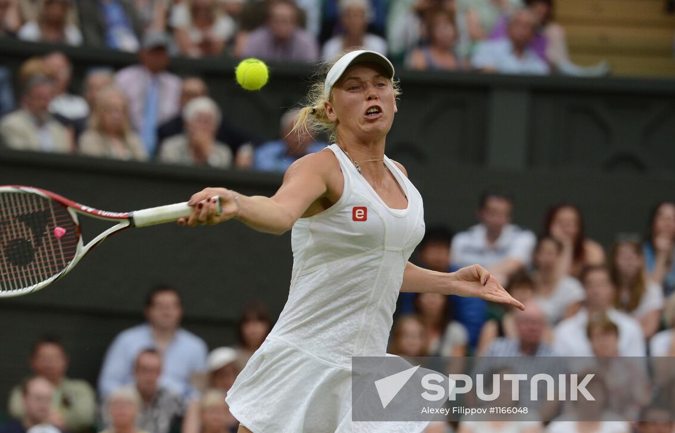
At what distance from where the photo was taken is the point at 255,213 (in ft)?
26.4

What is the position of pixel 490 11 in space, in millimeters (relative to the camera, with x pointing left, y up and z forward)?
(-1270, 1699, 22379)

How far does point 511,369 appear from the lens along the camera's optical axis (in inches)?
655

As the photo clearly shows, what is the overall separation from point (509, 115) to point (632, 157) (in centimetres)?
112

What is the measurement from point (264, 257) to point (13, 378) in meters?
2.05

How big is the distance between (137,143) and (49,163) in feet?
2.34

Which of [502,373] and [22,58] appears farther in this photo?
[22,58]

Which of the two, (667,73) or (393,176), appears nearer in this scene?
(393,176)

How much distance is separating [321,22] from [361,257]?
42.6ft

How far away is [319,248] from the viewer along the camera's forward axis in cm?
911

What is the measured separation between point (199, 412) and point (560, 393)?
2.32 meters

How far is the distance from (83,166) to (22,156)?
445mm

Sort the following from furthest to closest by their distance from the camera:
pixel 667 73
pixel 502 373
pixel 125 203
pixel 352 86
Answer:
pixel 667 73
pixel 125 203
pixel 502 373
pixel 352 86

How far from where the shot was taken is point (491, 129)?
68.6 ft

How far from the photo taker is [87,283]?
19553mm

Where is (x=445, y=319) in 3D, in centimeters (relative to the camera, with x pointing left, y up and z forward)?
(-72, -69, 1801)

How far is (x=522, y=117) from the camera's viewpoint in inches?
822

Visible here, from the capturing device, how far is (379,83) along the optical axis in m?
9.30

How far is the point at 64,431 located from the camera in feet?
54.7

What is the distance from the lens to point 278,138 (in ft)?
68.6

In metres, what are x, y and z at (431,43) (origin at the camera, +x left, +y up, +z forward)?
(-0.75, 1.37, 21.49)

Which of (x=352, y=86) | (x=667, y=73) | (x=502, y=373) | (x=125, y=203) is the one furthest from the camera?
(x=667, y=73)

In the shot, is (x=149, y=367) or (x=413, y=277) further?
(x=149, y=367)
